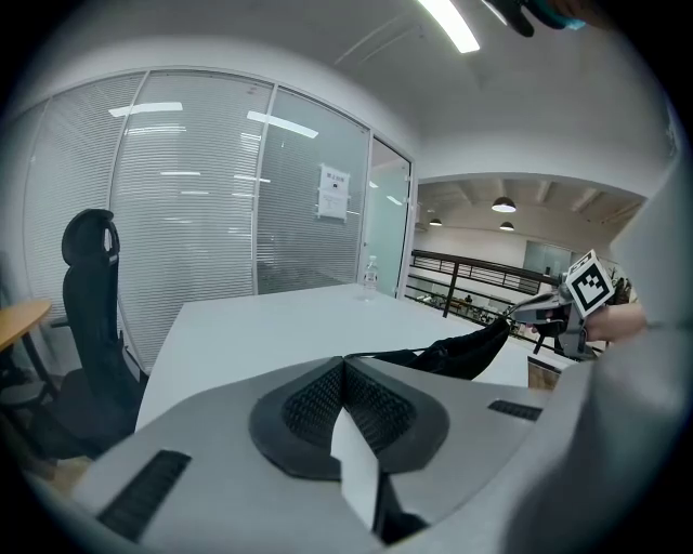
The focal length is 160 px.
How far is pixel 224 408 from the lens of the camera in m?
0.043

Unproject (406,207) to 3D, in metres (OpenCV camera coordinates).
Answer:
(0.929, -1.016, 2.167)

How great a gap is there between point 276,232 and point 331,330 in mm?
961

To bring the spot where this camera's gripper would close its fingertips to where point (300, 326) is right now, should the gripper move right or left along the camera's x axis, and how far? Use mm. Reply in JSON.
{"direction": "left", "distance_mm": 147}

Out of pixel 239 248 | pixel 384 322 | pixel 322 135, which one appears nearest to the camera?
pixel 384 322

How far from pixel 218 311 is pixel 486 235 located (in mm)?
5615

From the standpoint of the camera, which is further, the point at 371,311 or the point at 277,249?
the point at 277,249

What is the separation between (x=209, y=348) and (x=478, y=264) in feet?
8.312

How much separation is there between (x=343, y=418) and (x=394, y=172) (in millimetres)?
2436

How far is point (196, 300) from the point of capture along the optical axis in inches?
35.56

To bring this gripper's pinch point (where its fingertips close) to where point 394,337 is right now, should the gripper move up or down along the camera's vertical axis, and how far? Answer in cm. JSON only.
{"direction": "down", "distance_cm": 14.1}

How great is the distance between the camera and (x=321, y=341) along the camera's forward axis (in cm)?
44.7

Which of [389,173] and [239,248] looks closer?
[239,248]

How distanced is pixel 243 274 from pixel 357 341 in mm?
1014

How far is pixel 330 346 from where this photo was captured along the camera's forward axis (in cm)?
42.6

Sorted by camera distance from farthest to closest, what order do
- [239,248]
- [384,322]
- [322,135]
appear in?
[322,135] → [239,248] → [384,322]

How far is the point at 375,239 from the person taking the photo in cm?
195.7

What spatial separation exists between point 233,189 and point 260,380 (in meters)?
1.269

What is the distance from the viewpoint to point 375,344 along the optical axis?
1.473 feet

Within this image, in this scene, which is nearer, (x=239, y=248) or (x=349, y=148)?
(x=239, y=248)

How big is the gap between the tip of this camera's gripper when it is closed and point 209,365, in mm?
387

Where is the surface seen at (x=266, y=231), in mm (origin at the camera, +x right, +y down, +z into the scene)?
(-563, -343, 1124)

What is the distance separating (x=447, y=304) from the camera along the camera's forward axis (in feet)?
6.458

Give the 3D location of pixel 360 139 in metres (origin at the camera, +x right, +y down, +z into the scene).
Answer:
(0.184, -1.455, 1.404)

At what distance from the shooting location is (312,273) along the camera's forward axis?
144.5cm

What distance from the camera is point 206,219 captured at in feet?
2.782

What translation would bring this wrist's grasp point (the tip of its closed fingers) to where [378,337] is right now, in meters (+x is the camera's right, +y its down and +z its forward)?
(0.105, 0.137, 0.380)
